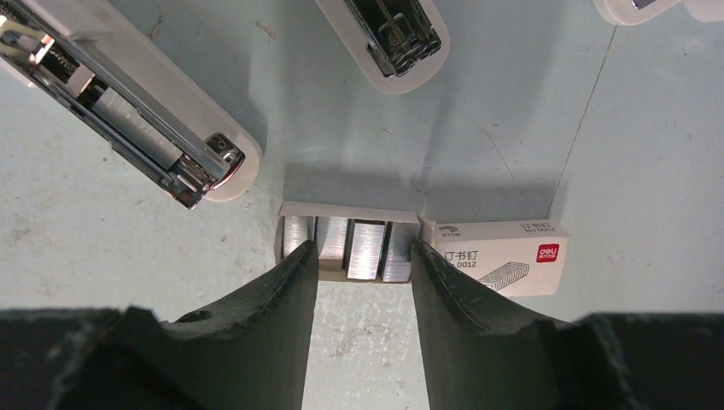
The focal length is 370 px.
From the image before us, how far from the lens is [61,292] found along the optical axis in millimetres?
164

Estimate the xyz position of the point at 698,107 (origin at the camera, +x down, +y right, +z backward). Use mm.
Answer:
(-38, 128, -140)

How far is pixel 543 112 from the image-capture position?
13.8 centimetres

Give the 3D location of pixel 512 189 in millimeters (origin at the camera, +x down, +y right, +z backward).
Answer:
(-7, 61, -152)

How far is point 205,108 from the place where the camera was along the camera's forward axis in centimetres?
12.4

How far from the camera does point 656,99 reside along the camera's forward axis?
0.452 ft

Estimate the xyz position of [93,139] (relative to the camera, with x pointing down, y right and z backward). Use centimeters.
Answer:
(-2.4, -10.1, -13.5)

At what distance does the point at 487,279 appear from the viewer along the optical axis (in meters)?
0.150

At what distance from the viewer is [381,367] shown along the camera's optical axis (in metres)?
0.194

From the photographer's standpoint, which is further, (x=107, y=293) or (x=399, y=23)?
(x=107, y=293)

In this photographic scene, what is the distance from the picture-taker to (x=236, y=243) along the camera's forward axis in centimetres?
15.7

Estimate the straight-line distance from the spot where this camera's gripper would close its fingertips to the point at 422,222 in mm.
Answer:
28

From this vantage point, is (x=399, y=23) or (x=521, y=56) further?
(x=521, y=56)

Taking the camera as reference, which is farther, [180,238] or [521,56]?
[180,238]

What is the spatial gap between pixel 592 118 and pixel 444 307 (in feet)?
0.342

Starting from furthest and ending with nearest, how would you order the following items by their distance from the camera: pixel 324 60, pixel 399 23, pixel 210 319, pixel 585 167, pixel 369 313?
1. pixel 369 313
2. pixel 585 167
3. pixel 324 60
4. pixel 399 23
5. pixel 210 319

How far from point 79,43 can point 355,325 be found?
0.492 feet

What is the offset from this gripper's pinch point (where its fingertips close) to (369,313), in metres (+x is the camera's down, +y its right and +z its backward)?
(0.034, 0.003, -0.028)

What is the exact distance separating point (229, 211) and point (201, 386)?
0.343 ft

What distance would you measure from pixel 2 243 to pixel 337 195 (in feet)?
0.462

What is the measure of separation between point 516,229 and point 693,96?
8.2 centimetres

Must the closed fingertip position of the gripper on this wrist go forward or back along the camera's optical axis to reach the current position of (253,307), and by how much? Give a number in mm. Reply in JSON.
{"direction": "back", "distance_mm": 66}

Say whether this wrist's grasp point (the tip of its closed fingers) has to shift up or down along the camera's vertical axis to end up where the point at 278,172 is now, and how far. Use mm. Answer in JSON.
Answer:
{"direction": "up", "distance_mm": 31}

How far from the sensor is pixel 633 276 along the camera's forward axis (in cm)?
17.5

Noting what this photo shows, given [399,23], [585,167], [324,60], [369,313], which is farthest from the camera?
[369,313]

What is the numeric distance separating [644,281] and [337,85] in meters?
0.172

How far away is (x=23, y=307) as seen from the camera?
16.8 cm
